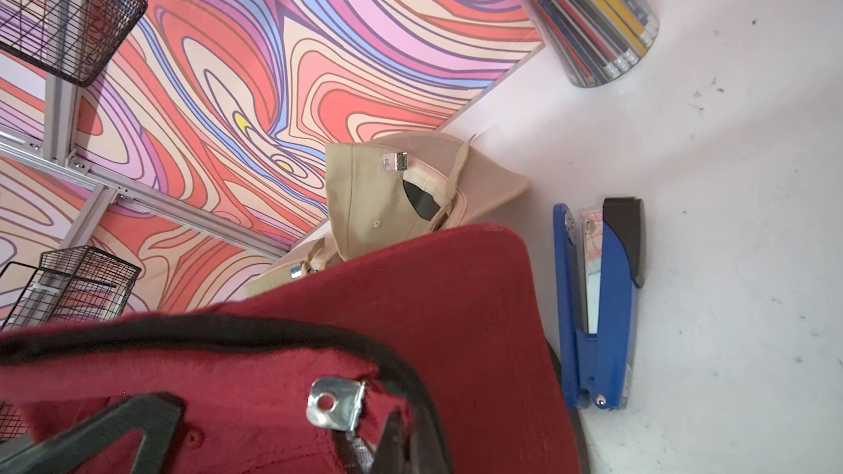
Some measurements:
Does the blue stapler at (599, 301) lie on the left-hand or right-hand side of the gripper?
Hmm, right.
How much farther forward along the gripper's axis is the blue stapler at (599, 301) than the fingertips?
The blue stapler at (599, 301): 13.7 centimetres.
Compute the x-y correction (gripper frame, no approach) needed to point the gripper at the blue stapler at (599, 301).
You'd move 13.7 centimetres to the right and 5.9 centimetres down.
